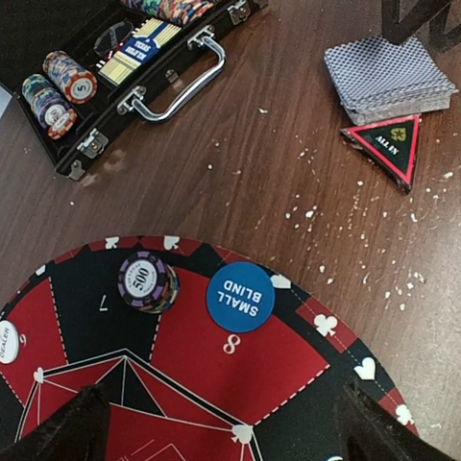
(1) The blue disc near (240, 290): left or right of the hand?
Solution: right
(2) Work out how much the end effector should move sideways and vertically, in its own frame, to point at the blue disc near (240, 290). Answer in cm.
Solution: 1.2 right / 3.6 down
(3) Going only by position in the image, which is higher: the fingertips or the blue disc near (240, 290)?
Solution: the blue disc near (240, 290)
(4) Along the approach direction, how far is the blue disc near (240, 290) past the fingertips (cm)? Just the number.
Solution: 12.1
